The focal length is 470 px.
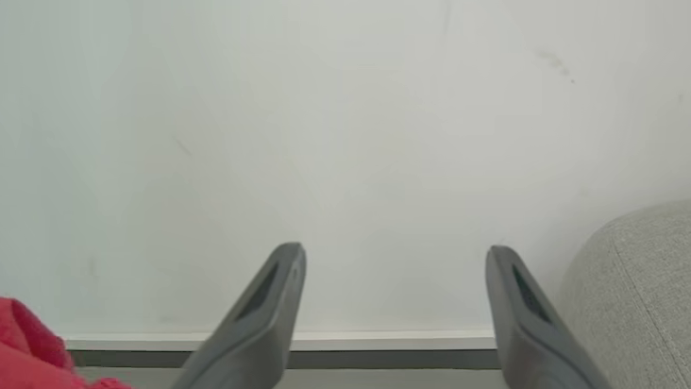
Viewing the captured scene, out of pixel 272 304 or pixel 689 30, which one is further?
pixel 689 30

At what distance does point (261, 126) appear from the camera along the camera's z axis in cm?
55.6

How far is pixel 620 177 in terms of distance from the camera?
0.492m

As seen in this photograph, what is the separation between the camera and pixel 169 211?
639 millimetres

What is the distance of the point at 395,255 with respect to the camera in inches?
23.61

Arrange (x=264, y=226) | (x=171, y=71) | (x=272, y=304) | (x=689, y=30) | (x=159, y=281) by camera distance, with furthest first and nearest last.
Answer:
(x=159, y=281)
(x=264, y=226)
(x=171, y=71)
(x=689, y=30)
(x=272, y=304)

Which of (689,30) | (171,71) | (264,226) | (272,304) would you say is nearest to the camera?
(272,304)

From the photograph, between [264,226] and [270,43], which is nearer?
[270,43]

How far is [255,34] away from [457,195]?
0.936 ft

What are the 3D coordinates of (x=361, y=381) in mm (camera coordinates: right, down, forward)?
(21, 284, 678)

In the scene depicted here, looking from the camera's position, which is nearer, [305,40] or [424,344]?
[305,40]

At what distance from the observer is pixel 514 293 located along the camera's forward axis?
0.087 m

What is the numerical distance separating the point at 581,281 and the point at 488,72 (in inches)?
9.26

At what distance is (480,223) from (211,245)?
0.362 meters

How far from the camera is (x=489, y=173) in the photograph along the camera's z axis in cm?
52.3

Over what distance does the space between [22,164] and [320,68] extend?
1.418 ft

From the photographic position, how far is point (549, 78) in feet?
1.522

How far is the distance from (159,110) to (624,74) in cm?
51.8

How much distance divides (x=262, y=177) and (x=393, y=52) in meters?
0.220

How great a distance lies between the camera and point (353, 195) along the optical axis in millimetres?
573

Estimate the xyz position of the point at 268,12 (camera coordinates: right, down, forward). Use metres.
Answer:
(-0.078, -0.186, 0.497)

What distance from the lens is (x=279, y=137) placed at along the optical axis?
558 millimetres

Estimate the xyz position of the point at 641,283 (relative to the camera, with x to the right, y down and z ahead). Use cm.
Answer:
(20.7, 6.2, 29.6)
